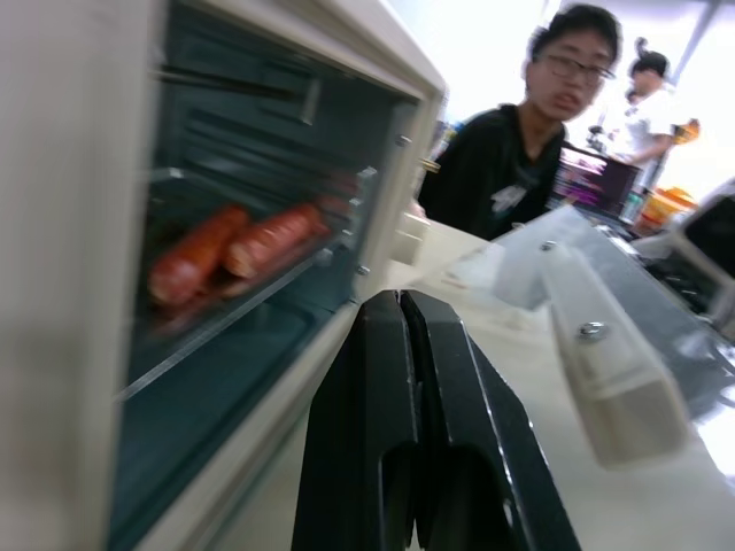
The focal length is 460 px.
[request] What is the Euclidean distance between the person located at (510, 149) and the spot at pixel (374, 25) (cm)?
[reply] 91.6
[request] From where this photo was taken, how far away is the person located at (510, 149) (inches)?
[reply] 39.3
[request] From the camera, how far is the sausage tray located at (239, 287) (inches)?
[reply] 9.5
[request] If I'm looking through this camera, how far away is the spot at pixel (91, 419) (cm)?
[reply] 9.1
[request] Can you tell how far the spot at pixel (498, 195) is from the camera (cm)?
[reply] 102.7
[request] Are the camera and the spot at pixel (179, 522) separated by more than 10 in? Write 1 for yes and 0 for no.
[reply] 0
